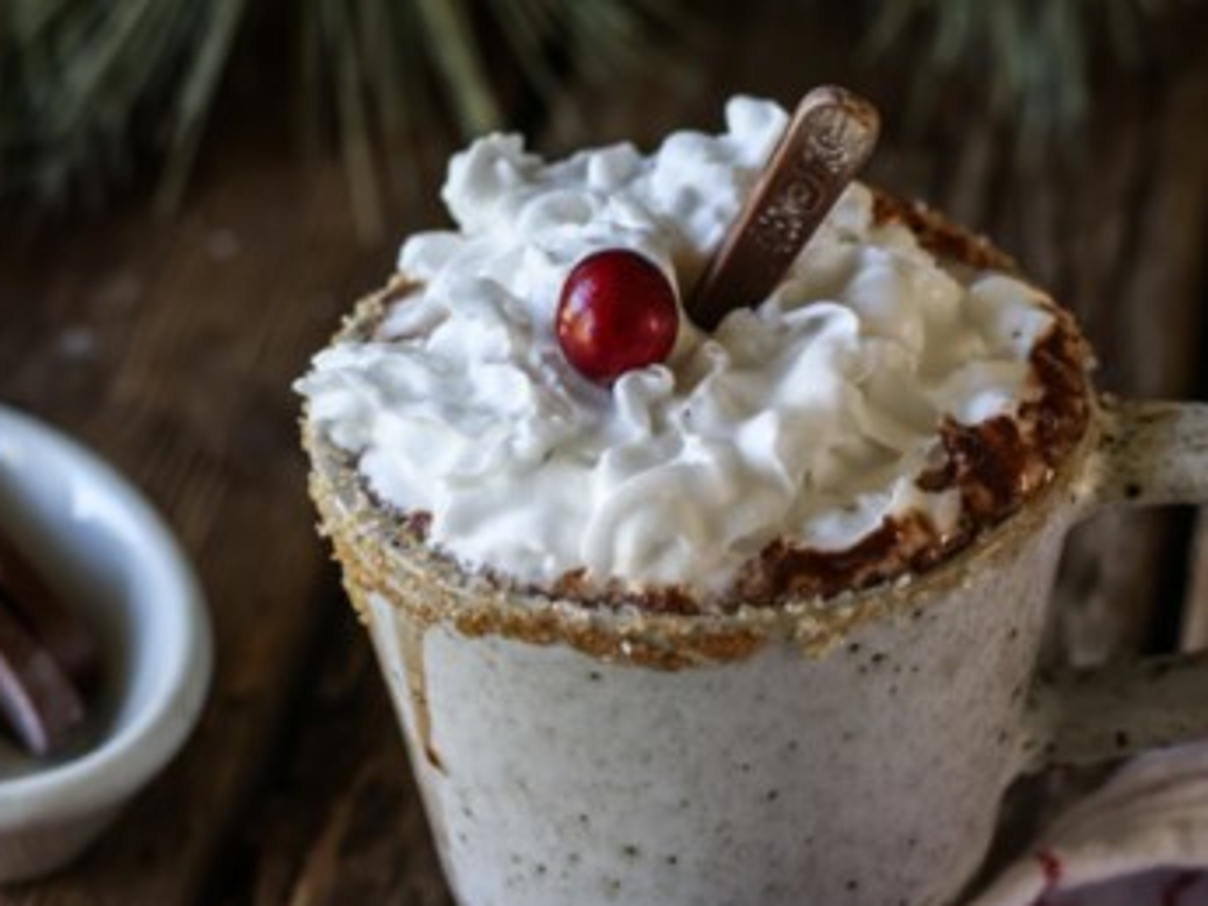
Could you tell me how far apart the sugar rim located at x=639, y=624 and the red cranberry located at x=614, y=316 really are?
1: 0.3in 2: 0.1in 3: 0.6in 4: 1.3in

4: 1.3in

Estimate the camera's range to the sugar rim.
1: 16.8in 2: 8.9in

1: 16.8in

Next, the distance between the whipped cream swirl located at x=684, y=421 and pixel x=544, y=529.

0.8in

